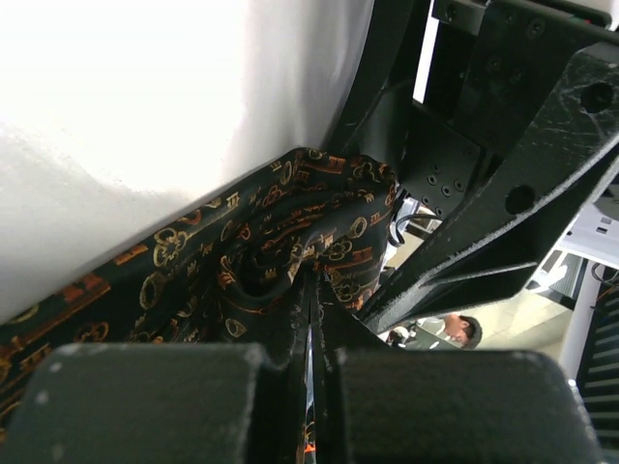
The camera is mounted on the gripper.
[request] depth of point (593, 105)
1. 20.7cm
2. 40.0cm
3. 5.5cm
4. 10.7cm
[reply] 4. 10.7cm
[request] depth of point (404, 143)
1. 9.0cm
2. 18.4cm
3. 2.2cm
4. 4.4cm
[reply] 2. 18.4cm
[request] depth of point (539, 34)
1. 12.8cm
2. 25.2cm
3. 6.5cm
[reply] 1. 12.8cm
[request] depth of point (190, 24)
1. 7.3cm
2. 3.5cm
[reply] 1. 7.3cm
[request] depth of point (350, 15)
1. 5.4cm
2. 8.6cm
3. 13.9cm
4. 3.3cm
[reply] 3. 13.9cm
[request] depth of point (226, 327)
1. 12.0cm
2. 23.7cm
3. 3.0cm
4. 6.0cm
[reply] 1. 12.0cm
